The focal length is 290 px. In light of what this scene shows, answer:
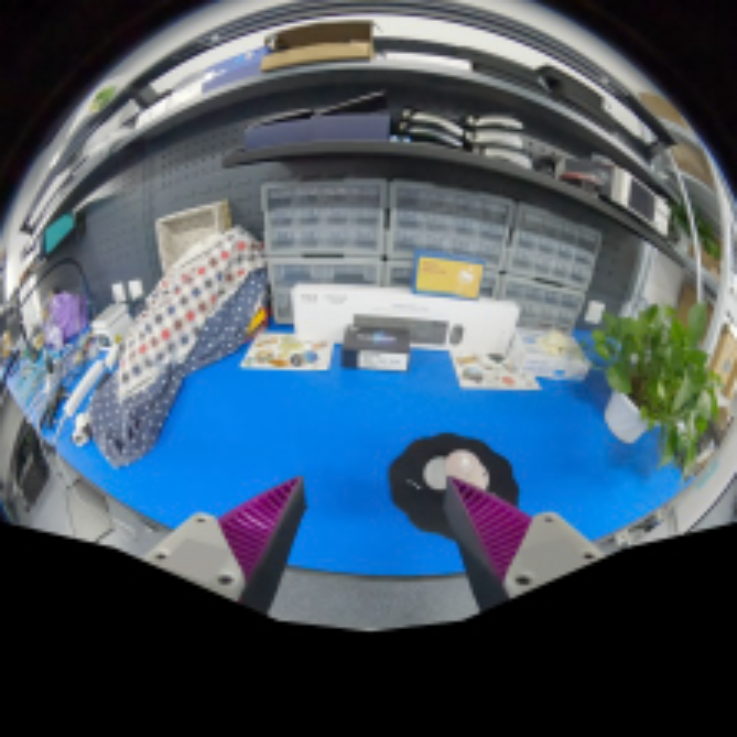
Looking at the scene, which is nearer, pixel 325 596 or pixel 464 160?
pixel 464 160

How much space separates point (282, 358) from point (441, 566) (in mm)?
543

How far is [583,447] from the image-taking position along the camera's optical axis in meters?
0.46

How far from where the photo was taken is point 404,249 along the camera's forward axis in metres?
0.62

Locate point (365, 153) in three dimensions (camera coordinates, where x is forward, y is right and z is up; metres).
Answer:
(0.428, -0.007, 0.400)

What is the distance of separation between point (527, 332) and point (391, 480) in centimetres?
52.4

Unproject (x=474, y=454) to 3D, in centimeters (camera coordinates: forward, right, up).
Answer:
(46.1, 18.2, -14.8)

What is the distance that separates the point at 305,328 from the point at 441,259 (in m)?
0.36

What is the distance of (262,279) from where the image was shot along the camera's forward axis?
689 millimetres

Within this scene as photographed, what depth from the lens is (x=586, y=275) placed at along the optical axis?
59.1cm

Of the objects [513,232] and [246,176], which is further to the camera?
[246,176]

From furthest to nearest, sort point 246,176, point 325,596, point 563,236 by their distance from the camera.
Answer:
point 325,596 > point 246,176 > point 563,236

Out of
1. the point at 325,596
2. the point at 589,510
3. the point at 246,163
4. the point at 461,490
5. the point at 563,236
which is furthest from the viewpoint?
the point at 325,596

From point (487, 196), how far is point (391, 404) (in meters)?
0.50

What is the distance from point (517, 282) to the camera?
2.100 feet

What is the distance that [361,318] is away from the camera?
66.6cm

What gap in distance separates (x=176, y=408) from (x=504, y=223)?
0.83 m

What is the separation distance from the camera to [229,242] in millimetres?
619

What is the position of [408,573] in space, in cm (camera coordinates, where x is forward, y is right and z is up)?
(30.7, 5.2, -27.0)

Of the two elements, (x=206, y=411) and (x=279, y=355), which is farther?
(x=279, y=355)

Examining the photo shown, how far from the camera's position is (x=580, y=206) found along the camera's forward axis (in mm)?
588

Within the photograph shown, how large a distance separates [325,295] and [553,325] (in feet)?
2.09

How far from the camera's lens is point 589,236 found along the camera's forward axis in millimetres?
517
